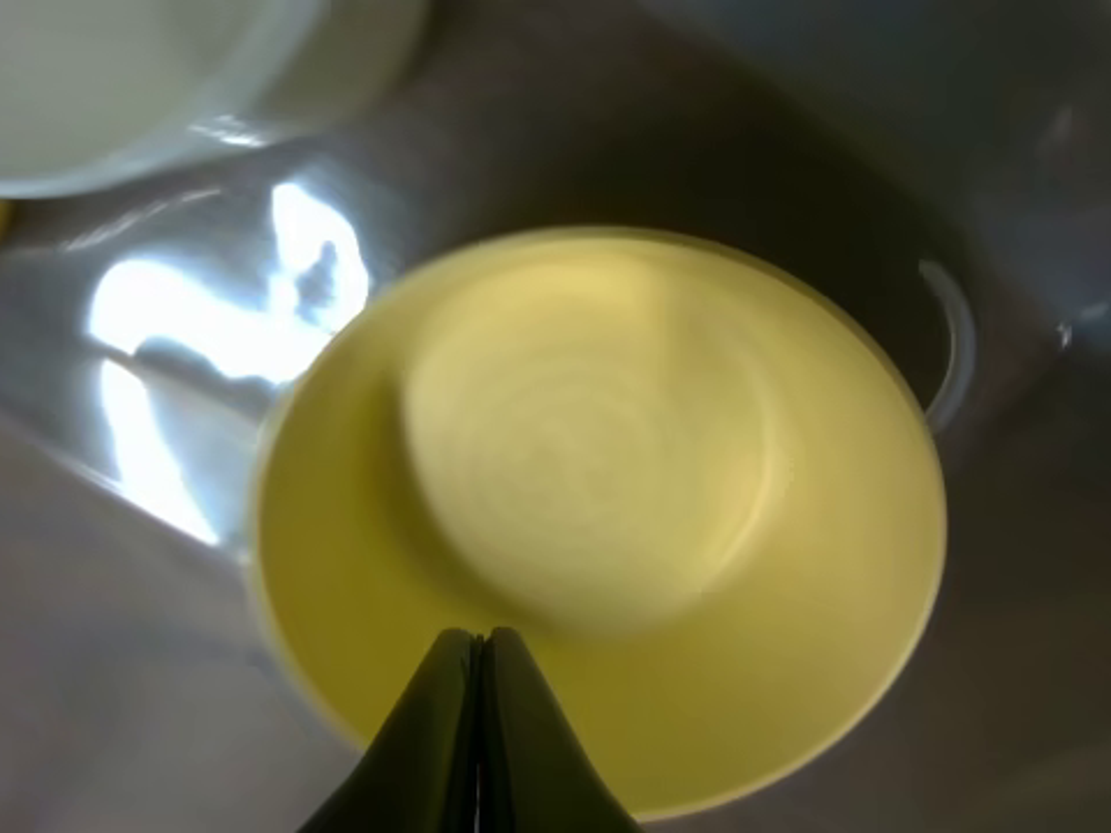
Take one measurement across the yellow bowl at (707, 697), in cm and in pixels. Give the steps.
Actual size ≈ 13.0 cm
Edges: (279, 423), (931, 599)
Size in the image = √((931 − 279)² + (599 − 423)²) = 675 px
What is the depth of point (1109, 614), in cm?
18.0
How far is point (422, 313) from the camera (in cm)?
15.7
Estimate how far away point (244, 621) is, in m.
0.20
